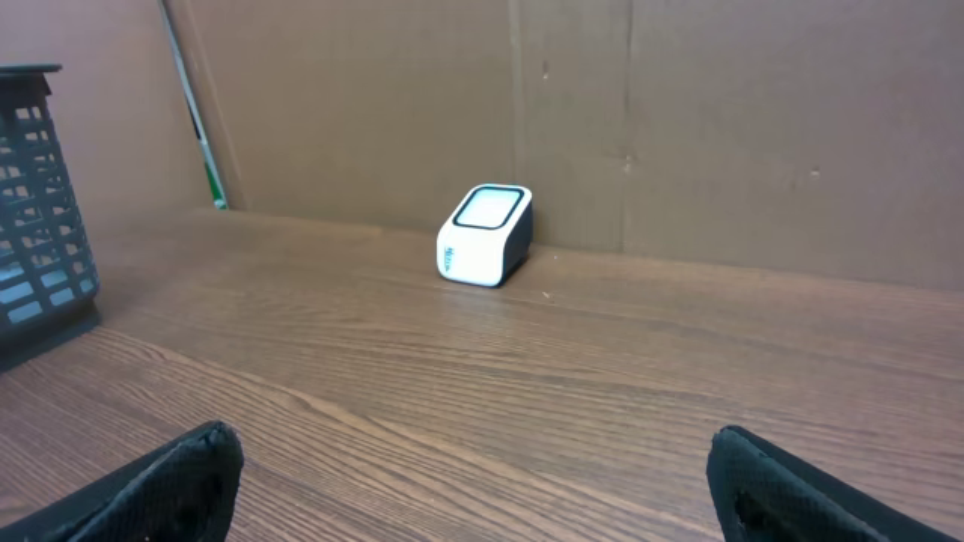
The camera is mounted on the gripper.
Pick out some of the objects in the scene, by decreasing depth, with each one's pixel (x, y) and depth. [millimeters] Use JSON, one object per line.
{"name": "white and black device", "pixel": [488, 235], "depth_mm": 564}
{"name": "gray plastic basket", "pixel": [47, 268], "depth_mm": 501}

